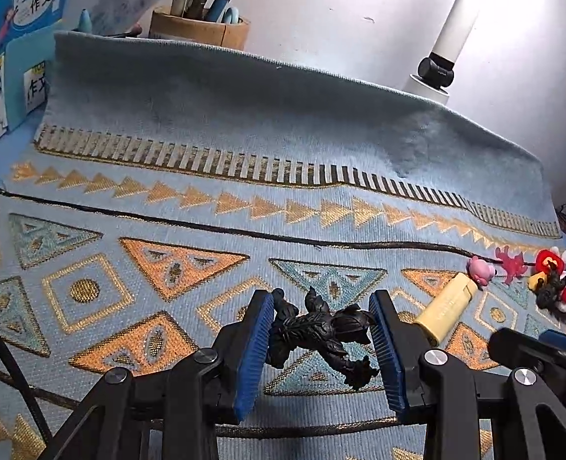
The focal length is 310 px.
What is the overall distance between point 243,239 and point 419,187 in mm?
192

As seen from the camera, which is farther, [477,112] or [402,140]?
[477,112]

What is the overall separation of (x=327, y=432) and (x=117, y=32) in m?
0.352

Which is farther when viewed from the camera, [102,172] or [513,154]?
[513,154]

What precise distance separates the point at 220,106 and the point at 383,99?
13.9 cm

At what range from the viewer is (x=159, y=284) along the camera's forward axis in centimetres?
16.3

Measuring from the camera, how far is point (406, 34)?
10.64 inches

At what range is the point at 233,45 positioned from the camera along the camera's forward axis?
22.0cm

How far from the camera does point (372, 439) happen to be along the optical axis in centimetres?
12.3

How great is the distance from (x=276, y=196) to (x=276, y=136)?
58 mm

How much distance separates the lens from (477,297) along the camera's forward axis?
0.705 ft

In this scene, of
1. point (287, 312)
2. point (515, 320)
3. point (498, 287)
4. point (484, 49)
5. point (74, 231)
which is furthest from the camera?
point (484, 49)

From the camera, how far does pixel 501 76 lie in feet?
0.957

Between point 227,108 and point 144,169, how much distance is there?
0.085 meters

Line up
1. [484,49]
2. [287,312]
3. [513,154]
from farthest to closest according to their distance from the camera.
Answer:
[513,154] > [484,49] > [287,312]

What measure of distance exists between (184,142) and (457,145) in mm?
278

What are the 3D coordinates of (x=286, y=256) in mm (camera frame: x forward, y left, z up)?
(203, -2, -18)

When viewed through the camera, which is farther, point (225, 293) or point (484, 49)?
point (484, 49)

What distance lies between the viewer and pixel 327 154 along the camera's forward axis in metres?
0.275

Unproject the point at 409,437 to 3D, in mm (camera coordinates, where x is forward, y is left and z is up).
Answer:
(125, -63, -111)

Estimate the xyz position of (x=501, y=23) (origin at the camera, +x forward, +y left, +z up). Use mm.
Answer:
(242, -262, 257)

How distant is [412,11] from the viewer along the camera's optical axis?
9.92 inches

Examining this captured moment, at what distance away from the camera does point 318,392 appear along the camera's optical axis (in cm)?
14.0
